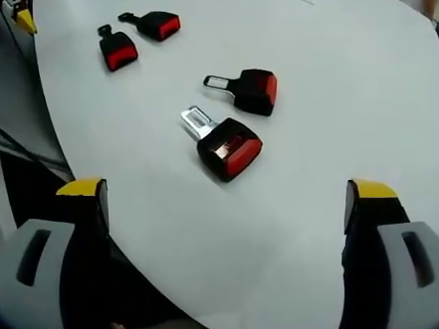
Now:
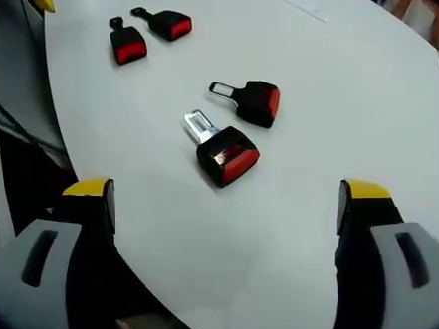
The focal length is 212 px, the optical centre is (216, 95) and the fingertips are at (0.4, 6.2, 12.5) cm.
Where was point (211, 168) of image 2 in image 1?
[213, 163]
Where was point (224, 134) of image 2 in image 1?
[223, 127]
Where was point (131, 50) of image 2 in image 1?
[122, 55]
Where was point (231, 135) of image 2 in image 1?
[231, 127]
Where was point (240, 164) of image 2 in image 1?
[243, 156]
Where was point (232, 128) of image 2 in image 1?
[231, 120]
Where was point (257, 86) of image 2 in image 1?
[252, 75]
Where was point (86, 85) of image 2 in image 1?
[80, 96]
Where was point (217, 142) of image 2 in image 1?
[217, 136]
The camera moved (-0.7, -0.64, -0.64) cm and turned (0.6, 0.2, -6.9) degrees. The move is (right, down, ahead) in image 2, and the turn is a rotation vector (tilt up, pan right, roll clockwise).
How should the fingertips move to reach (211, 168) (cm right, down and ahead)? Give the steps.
In image 1: (213, 163)
Lens distortion: small
Without the rotation = (213, 163) rotated by (-0.6, -0.2, 6.9) degrees = (204, 165)
Disparity in x = 204 - 211 = -7 px, too small to triangulate
Depth: about 19.7 cm
Right of the camera: about -0.5 cm
Down from the camera: about 7.1 cm
Offset = (right, down, depth) - fingertips = (-0.5, 7.1, 19.7) - (0.4, 6.2, 12.5) = (-0.9, 0.9, 7.2) cm
If I closed now, would that point be between the fingertips? no
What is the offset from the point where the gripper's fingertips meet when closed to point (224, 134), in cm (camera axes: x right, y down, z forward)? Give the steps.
In image 1: (223, 127)
Lens distortion: small
Without the rotation = (223, 127) rotated by (-0.6, -0.2, 6.9) degrees = (218, 130)
Disparity in x = 218 - 224 = -6 px, too small to triangulate
Depth: about 21.7 cm
Right of the camera = (x - centre x) * depth / focal length = (224 - 216) * 21.7 / 212 = 0.8 cm
Down from the camera = (y - centre y) * depth / focal length = (134 - 95) * 21.7 / 212 = 4.0 cm
Offset = (right, down, depth) - fingertips = (0.8, 4.0, 21.7) - (0.4, 6.2, 12.5) = (0.4, -2.2, 9.2) cm
If I closed now, would that point be between the fingertips? no
